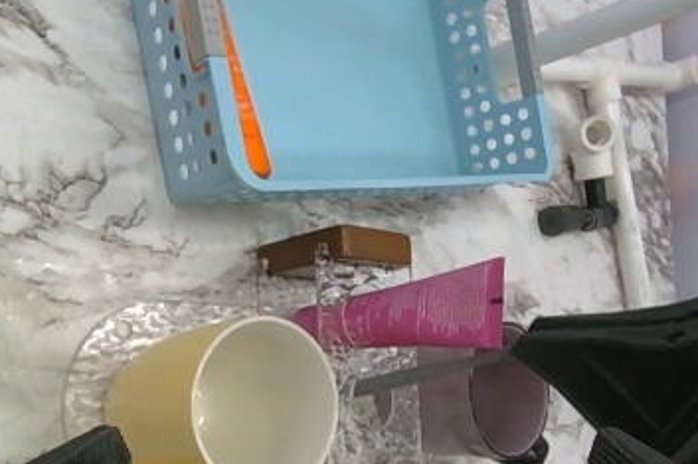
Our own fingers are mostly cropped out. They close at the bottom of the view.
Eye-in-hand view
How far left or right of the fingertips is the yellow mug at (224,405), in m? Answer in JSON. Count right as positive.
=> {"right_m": -0.083}
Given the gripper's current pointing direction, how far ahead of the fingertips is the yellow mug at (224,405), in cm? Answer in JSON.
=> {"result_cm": 16.2}
